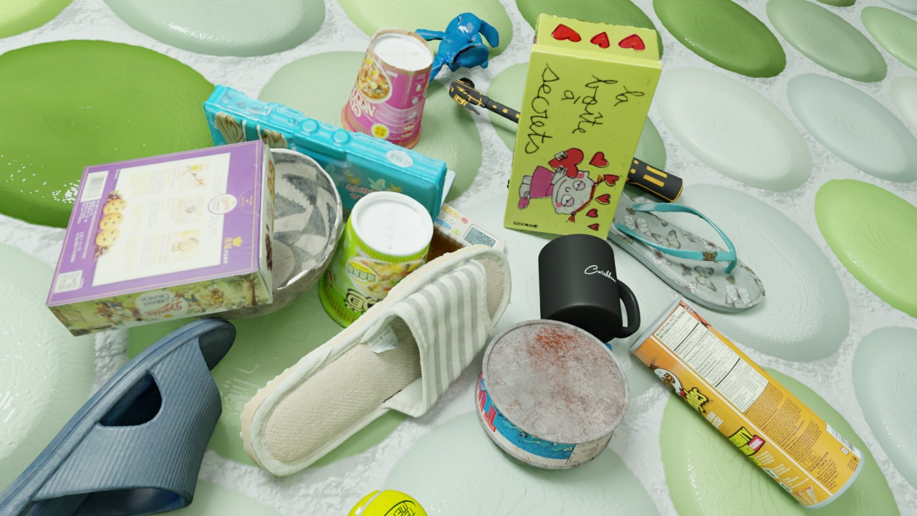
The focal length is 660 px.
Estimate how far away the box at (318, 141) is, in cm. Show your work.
Edges: (204, 109), (447, 195)
Real size parallel to the image plane ≈ 25.9 cm
Size in pixels = sqrt((447 - 204)^2 + (195 - 109)^2) = 258 px
Depth = focal length * real size / size in pixels = 660 * 25.9 / 258 = 66.3 cm
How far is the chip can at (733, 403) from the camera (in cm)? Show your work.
Edges: (651, 324), (845, 490)
Real size parallel to the image plane ≈ 24.9 cm
Size in pixels = sqrt((845 - 651)^2 + (490 - 324)^2) = 255 px
Depth = focal length * real size / size in pixels = 660 * 24.9 / 255 = 64.4 cm
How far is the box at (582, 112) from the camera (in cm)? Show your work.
Edges: (599, 22), (562, 234)
Real size parallel to the image plane ≈ 22.1 cm
Size in pixels = sqrt((599 - 562)^2 + (234 - 22)^2) = 215 px
Depth = focal length * real size / size in pixels = 660 * 22.1 / 215 = 67.8 cm
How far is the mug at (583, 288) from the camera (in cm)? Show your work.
Edges: (597, 236), (597, 338)
Real size parallel to the image plane ≈ 10.2 cm
Size in pixels = 338 - 236 = 102 px
Depth = focal length * real size / size in pixels = 660 * 10.2 / 102 = 66.0 cm
